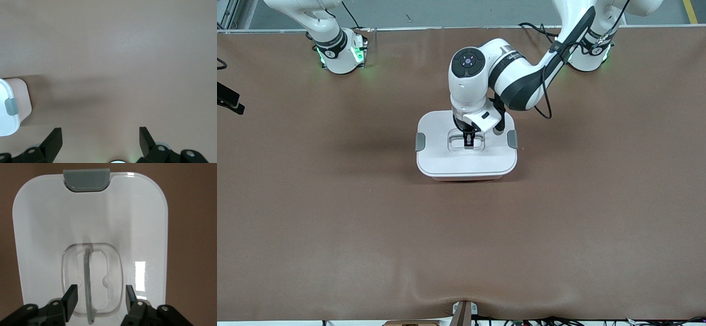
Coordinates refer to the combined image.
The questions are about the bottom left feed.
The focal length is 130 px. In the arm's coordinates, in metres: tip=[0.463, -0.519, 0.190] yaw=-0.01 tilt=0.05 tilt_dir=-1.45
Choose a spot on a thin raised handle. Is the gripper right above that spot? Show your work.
Thin raised handle: at (88, 278)
Where the gripper would land: (102, 280)
Error right in the picture ≈ -0.022 m
Error up in the picture ≈ 0.007 m
Picture right, in the arm's axes = (cos(yaw), sin(yaw)) = (cos(-0.01), sin(-0.01)) = (1.000, -0.010)
Picture up, in the arm's axes = (-sin(yaw), cos(yaw)) = (0.010, 1.000)
Move = error right * picture right + error up * picture up = -0.022 * (1.000, -0.010) + 0.007 * (0.010, 1.000) = (-0.022, 0.007) m
New position = tip + move = (0.463, -0.519) + (-0.022, 0.007) = (0.441, -0.512) m
Distance to move = sqrt((-0.022)^2 + 0.007^2) = 0.023 m
Lined up (within 0.02 m)? 0.023 >= 0.02, so no
